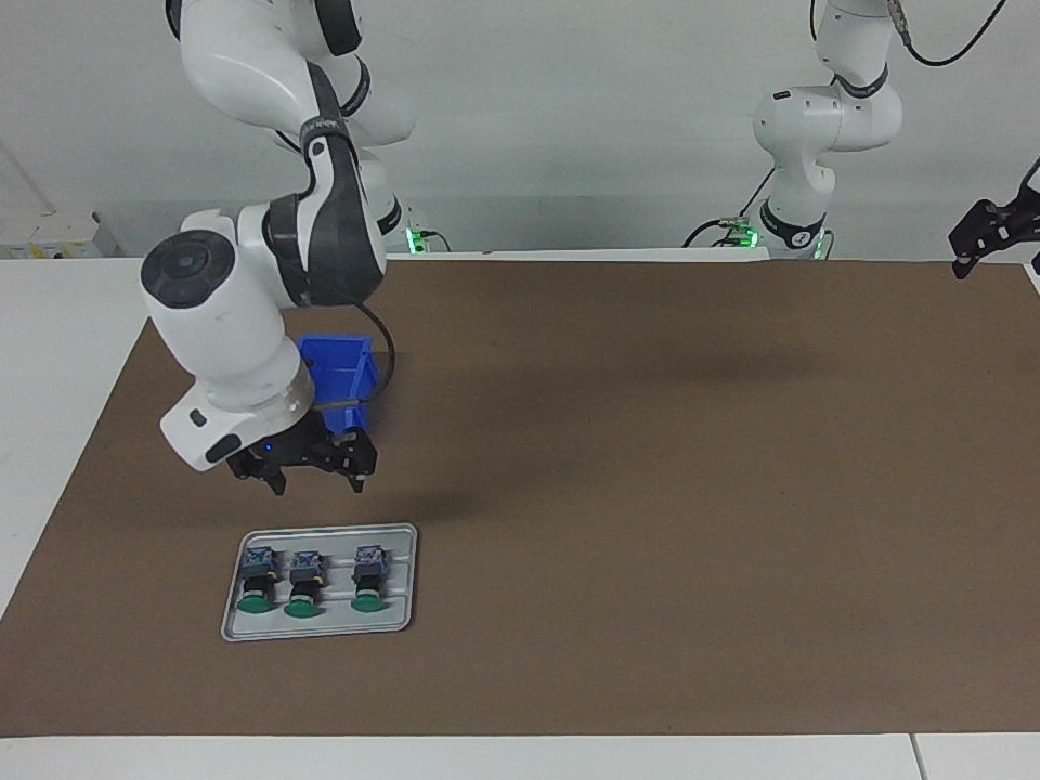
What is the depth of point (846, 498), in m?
0.965
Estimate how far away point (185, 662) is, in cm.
82.3
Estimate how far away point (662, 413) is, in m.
1.052
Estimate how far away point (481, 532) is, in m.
0.929
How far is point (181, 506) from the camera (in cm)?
94.2
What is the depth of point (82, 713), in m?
0.786
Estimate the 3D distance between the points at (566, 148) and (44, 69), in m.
1.219
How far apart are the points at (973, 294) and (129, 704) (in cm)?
143.3
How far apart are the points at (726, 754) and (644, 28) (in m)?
1.446
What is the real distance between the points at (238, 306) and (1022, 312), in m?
1.257
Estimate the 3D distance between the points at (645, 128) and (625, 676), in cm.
137.3
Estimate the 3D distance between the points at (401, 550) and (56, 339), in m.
0.726
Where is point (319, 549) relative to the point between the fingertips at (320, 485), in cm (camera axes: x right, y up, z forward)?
-5.3, -10.6, 13.3
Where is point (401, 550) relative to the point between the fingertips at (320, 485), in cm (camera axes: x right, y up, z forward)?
5.7, -10.9, 13.8
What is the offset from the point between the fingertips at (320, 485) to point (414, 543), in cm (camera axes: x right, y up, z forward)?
7.3, -10.0, 14.5
